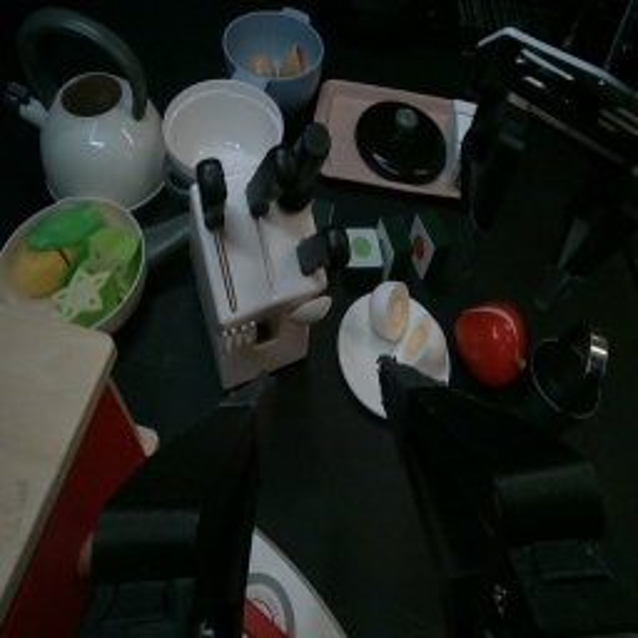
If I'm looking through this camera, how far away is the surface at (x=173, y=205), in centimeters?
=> That's 41.7 centimeters.
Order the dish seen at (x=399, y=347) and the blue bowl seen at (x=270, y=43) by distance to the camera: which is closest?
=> The nearer one is the dish.
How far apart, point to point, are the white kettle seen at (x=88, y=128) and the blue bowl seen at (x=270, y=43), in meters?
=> They're about 0.282 meters apart.
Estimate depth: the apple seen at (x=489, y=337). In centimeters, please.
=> 32.1 centimeters or so.
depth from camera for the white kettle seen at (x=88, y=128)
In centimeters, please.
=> The white kettle seen at (x=88, y=128) sits about 36.7 centimeters away.
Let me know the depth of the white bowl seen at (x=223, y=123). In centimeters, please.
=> Roughly 45.7 centimeters from the viewpoint.
